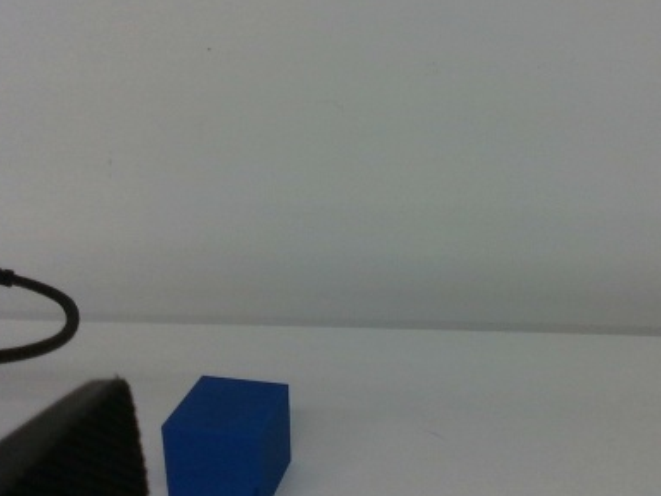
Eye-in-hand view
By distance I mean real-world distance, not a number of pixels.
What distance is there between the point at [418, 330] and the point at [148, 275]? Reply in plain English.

The distance of the point at [418, 330] from the point at [148, 275] is about 9.0 inches.

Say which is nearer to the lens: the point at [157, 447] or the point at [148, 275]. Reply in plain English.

Comparing the point at [157, 447] with the point at [148, 275], the nearer to the camera is the point at [157, 447].

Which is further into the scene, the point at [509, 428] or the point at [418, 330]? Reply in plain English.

Comparing the point at [418, 330] and the point at [509, 428], the more distant object is the point at [418, 330].

